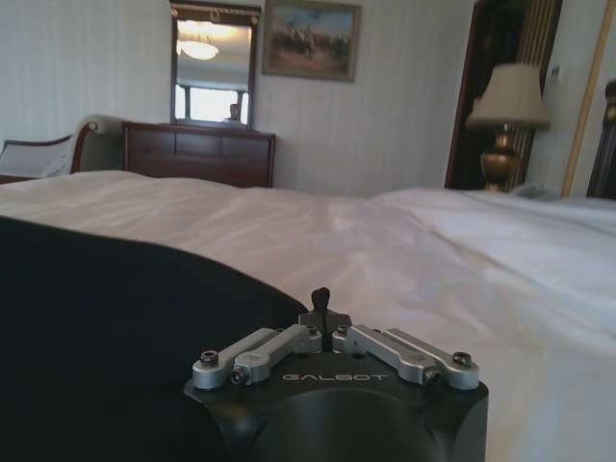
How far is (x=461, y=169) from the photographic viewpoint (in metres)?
3.329

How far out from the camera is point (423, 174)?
349.6 centimetres

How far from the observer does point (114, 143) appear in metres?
2.924

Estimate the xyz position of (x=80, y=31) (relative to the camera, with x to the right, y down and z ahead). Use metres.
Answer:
(-1.876, -1.705, 3.135)

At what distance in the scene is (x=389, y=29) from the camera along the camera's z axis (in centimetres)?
321.9

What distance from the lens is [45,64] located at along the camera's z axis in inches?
125.29

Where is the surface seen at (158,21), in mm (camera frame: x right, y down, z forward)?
(-1221, -1785, 3137)

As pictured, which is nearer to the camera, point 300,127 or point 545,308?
point 545,308

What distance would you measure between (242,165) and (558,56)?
83.93 inches

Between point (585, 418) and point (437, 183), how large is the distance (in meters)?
3.472

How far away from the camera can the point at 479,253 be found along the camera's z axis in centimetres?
72.4

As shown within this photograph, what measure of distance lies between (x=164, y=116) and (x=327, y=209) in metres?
2.752

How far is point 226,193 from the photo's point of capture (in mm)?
1164

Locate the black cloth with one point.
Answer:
(116, 328)

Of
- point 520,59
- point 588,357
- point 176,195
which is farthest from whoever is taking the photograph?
point 520,59

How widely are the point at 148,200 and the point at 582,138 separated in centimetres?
204.8

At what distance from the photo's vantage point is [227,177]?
2.948m

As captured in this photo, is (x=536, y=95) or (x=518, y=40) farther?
(x=518, y=40)
